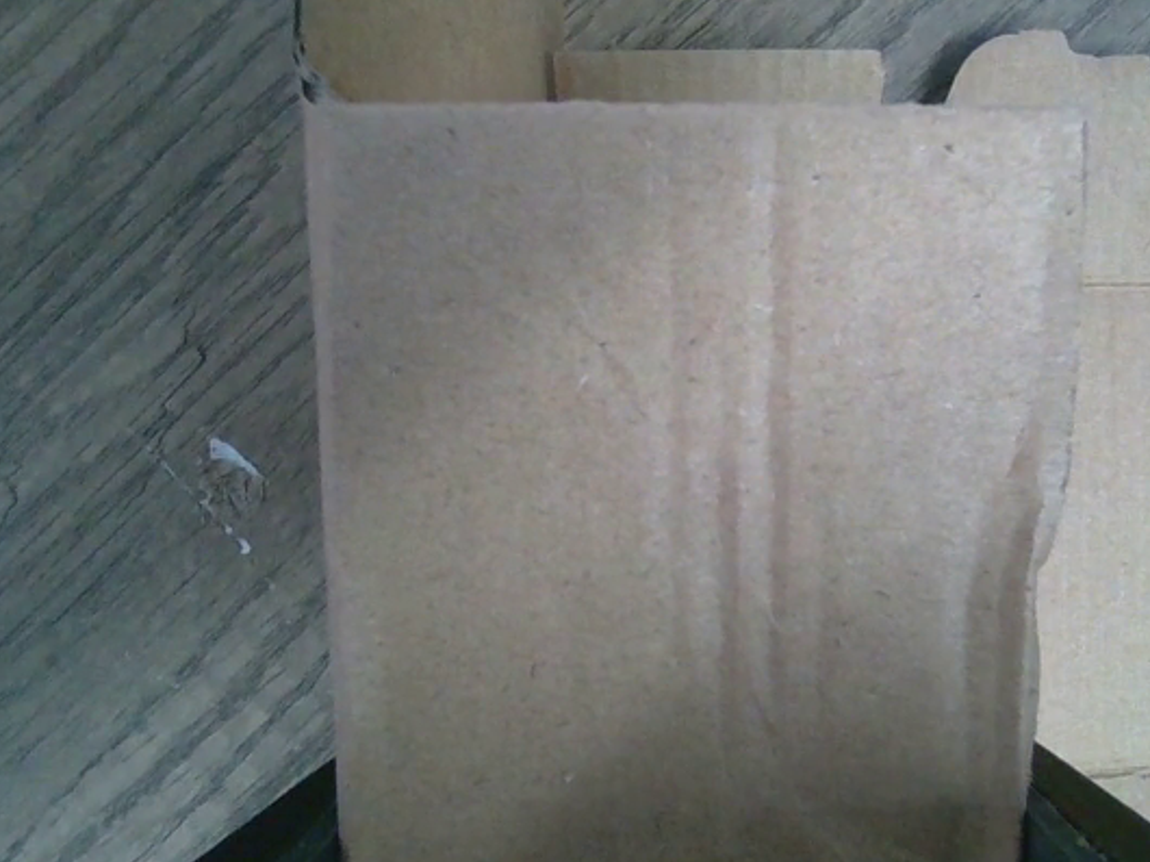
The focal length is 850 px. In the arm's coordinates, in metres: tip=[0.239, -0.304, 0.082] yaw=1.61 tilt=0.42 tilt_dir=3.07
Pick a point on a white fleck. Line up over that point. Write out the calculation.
White fleck: pixel (222, 452)
Going straight down, the gripper lands at: (691, 758)
Error right in the picture: about -0.088 m
Error up in the picture: about 0.033 m
Picture right, in the arm's axes = (cos(yaw), sin(yaw)) = (cos(1.61), sin(1.61)) = (-0.039, 0.999)
Picture up, in the arm's axes = (-sin(yaw), cos(yaw)) = (-0.999, -0.039)
Move = error right * picture right + error up * picture up = -0.088 * (-0.039, 0.999) + 0.033 * (-0.999, -0.039) = (-0.030, -0.089) m
New position = tip + move = (0.239, -0.304) + (-0.030, -0.089) = (0.209, -0.393) m
Length of the move = sqrt((-0.030)^2 + (-0.089)^2) = 0.094 m
Lined up to begin with (within 0.02 m)? 0.094 >= 0.02, so no
